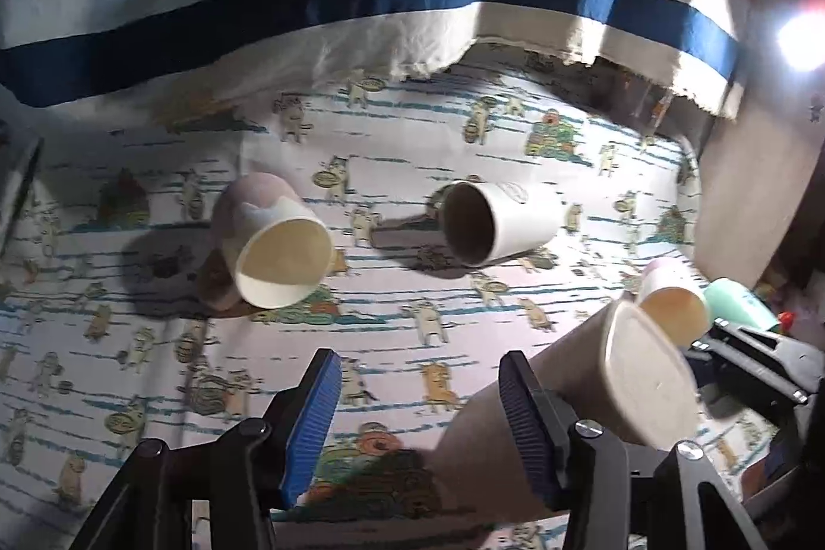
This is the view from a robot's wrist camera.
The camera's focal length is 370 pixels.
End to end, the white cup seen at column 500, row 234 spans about 129 mm.
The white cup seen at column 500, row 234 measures 73 mm across.
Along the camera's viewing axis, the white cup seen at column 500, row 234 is 318 mm out.
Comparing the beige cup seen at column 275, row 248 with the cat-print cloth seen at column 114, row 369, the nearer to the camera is the cat-print cloth.
